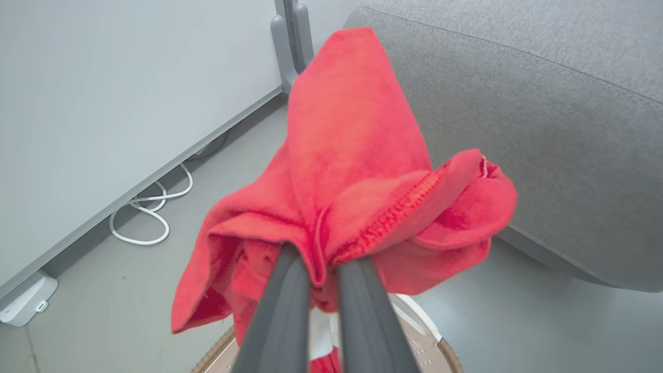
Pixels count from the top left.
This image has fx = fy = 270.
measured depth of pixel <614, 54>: 23.7 centimeters.
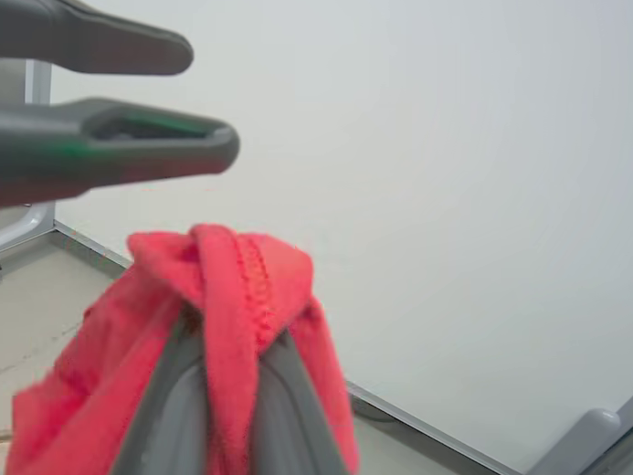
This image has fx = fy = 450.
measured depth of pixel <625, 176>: 53.1 centimeters.
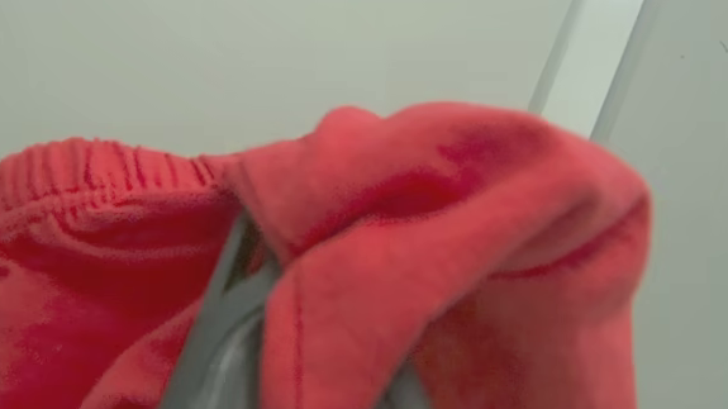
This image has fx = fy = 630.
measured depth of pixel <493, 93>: 109.0 centimeters.
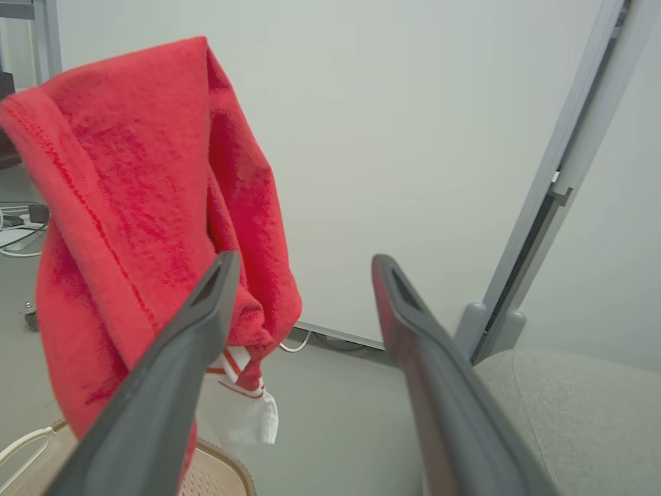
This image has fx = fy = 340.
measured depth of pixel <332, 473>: 58.3 centimeters.
